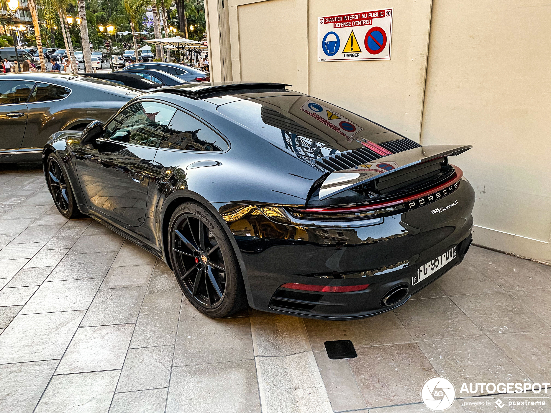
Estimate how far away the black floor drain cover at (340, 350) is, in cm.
253.7
